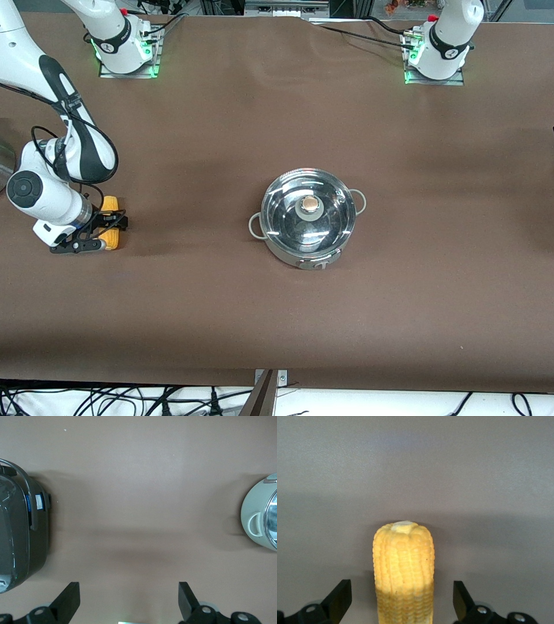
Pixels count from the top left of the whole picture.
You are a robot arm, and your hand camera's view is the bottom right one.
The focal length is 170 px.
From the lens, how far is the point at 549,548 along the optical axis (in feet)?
0.534

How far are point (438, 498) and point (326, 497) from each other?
10.2cm

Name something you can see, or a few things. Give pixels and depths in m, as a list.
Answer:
- corn [404, 574]: 0.126 m

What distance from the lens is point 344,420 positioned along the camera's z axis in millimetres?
148

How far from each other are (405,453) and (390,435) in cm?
1.9

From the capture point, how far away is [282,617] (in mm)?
100

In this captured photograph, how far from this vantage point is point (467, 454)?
151 mm

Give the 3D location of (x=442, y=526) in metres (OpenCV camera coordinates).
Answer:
(0.025, 0.006, 0.161)

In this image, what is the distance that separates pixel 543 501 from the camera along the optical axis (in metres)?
0.156

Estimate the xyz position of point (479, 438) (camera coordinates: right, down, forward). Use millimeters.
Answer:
(55, -70, 148)

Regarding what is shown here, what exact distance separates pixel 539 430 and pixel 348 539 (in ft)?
0.640

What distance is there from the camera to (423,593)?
133 mm

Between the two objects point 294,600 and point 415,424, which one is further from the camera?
point 294,600

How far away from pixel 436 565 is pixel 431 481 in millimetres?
79

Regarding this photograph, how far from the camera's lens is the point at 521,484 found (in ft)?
0.505

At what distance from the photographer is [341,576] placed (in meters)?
0.171
